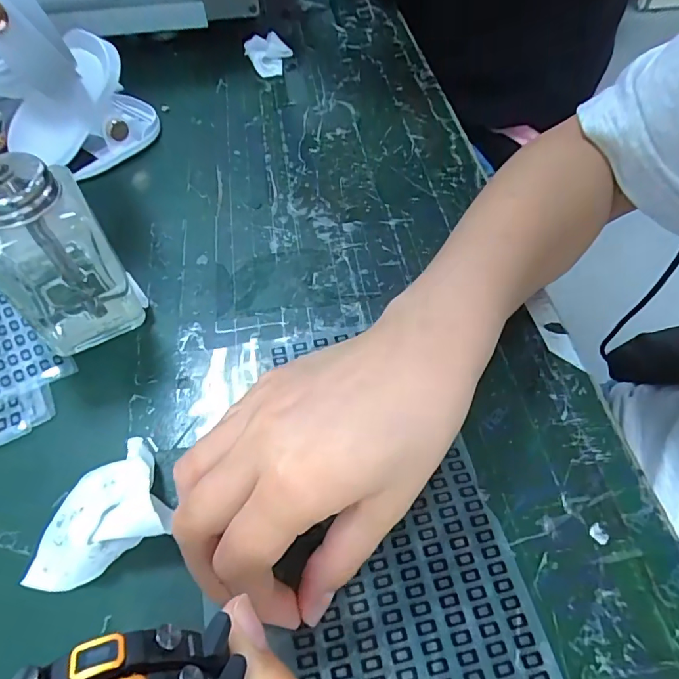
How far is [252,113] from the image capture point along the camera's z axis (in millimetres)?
410

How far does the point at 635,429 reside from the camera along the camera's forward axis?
1.346ft

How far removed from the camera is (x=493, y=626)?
0.186 m

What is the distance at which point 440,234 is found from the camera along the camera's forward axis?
0.318 metres

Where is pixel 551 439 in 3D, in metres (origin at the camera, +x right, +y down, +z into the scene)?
(0.106, 0.050, 0.234)

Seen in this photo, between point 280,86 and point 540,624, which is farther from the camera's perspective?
point 280,86

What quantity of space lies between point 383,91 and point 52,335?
33.9 centimetres

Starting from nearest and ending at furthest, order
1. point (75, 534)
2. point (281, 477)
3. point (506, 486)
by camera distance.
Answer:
point (281, 477) < point (75, 534) < point (506, 486)

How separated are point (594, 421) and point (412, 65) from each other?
37.0cm

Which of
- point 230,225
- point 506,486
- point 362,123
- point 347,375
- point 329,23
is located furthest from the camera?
point 329,23

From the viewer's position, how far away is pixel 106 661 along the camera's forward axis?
0.098 meters

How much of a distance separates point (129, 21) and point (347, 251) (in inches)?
14.04

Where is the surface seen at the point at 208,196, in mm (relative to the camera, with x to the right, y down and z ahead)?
(-96, -104, 342)

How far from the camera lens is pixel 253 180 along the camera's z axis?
0.356 m

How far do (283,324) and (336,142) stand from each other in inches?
7.33

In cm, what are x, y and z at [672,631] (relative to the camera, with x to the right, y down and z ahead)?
(13.3, 11.6, 18.7)

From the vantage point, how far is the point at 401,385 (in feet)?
0.557

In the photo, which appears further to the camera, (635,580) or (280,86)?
(280,86)

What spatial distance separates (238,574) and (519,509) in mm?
130

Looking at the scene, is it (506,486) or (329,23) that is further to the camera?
(329,23)

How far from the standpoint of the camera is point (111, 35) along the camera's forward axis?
470 mm

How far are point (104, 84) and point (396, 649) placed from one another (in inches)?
15.53

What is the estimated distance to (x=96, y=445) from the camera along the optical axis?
235mm
